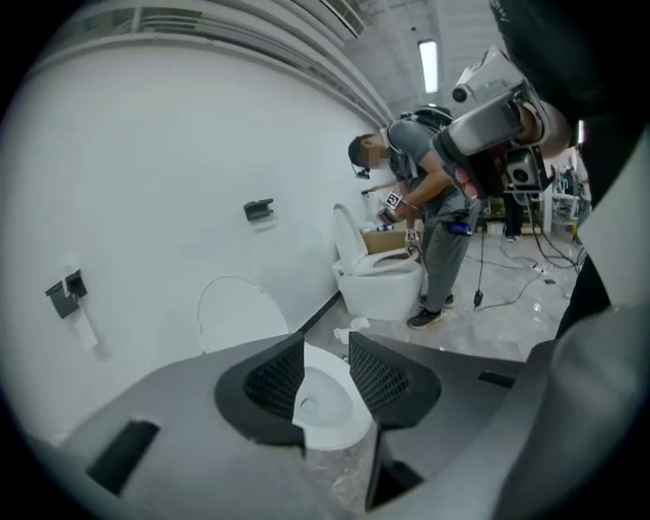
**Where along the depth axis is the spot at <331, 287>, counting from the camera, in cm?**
156.2 centimeters.

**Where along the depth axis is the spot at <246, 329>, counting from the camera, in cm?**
57.5 centimeters.

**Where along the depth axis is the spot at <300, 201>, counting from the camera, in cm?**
121.8 centimeters.

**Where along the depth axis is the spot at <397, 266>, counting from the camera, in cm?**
112.2 centimeters.

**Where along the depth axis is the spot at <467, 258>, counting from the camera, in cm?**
165.3 centimeters.

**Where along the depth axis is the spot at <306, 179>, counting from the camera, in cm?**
126.1 centimeters.

